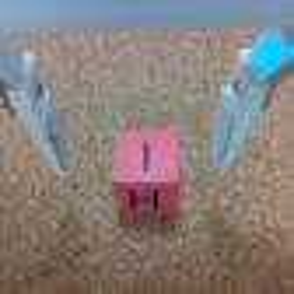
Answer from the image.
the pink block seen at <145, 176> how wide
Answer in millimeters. 33 millimeters or so.
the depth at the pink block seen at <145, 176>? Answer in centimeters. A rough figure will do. 19 centimeters, roughly.
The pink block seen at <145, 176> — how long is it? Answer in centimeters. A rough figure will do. I'd put the pink block seen at <145, 176> at 5 centimeters.
